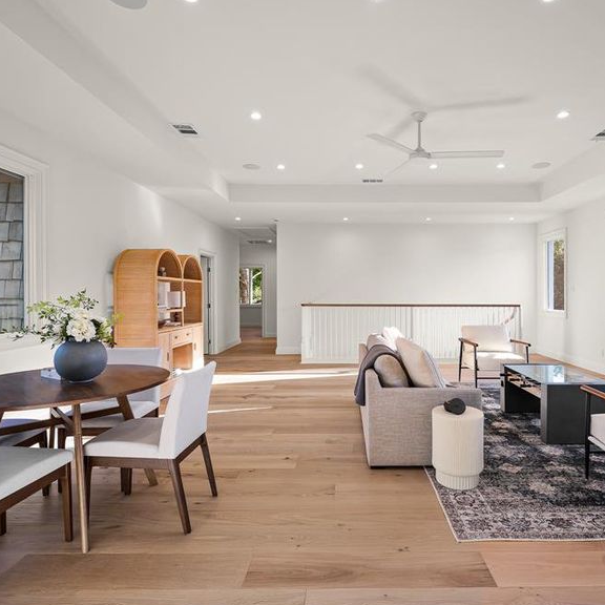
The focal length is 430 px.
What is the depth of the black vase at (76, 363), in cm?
235.9
